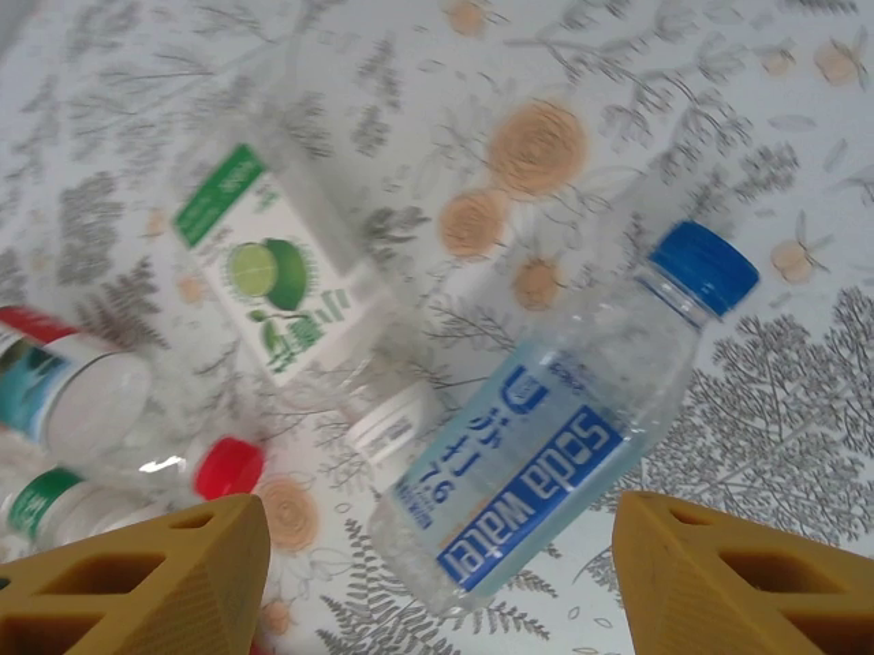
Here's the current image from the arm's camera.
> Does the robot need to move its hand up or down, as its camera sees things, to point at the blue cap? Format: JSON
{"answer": "up"}
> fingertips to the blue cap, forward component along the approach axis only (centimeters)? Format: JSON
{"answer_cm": 8.9}
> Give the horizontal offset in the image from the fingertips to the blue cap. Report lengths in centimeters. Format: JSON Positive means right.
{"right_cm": 8.0}
